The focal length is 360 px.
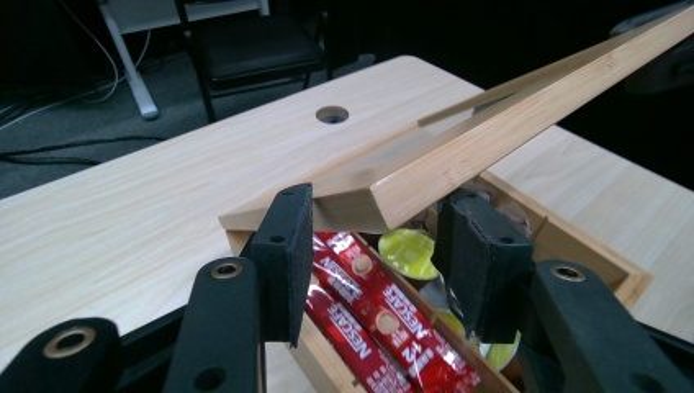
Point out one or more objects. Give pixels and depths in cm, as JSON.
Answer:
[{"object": "lid", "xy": [491, 130], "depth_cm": 11.0}]

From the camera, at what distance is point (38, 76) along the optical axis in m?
1.505

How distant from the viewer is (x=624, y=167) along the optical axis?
0.461m

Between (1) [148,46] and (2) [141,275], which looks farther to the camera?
(1) [148,46]

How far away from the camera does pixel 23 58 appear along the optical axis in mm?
1437

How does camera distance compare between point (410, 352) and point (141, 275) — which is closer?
point (410, 352)

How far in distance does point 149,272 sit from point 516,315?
346 mm

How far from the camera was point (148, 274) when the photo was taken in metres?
0.335

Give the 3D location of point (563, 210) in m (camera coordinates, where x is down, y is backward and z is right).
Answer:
(0.016, -0.404, 0.248)

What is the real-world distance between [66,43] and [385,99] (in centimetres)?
151.1

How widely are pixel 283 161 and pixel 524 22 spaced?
91.7cm

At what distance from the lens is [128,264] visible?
342 millimetres

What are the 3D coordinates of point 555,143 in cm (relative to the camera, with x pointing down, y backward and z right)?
(-7.5, -49.5, 29.2)

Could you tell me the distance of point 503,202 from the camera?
0.321 meters

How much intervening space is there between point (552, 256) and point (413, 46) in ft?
4.354

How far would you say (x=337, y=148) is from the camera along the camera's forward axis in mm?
476

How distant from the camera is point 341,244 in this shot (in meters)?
0.271

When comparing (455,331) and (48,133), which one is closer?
(455,331)
